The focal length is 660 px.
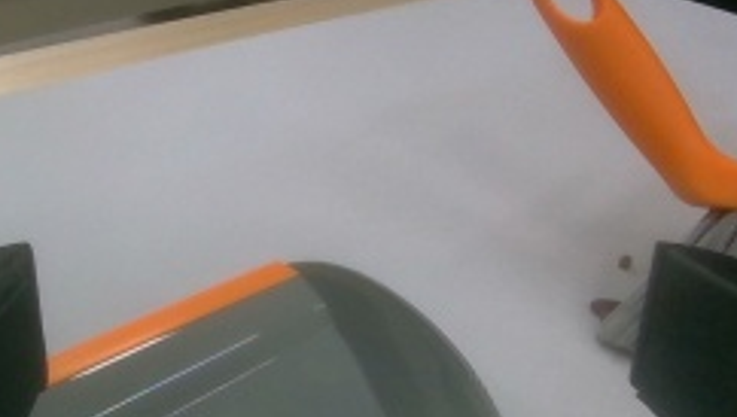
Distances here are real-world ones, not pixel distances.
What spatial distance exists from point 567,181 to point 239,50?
220 millimetres

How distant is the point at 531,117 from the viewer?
403 mm

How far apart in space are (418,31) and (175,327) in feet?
1.13

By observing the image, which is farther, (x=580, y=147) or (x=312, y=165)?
(x=580, y=147)

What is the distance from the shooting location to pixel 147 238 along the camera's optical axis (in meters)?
0.26

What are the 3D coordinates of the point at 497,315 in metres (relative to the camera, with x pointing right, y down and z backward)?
(0.047, 0.040, -0.258)

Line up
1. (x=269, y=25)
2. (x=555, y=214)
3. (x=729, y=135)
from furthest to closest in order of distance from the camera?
(x=269, y=25)
(x=729, y=135)
(x=555, y=214)

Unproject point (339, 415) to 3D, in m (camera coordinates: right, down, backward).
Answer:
(-0.010, 0.065, -0.205)

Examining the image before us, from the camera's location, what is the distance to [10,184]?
0.906ft

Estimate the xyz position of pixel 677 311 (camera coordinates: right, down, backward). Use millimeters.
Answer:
(38, 13, -88)

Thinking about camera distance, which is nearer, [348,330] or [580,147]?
[348,330]

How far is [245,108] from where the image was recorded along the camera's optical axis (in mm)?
365

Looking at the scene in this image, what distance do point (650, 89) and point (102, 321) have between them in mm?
203

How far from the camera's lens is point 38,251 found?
0.801 feet

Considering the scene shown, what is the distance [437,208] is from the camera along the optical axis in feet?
1.02

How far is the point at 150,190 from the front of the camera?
0.945 feet

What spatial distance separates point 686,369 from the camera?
0.285 ft

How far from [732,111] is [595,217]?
0.607 ft

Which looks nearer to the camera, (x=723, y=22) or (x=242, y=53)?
(x=242, y=53)

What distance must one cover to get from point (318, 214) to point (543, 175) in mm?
124

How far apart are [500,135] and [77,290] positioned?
0.796 feet

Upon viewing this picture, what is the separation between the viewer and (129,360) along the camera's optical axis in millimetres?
203

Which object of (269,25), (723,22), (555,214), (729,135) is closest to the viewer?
(555,214)
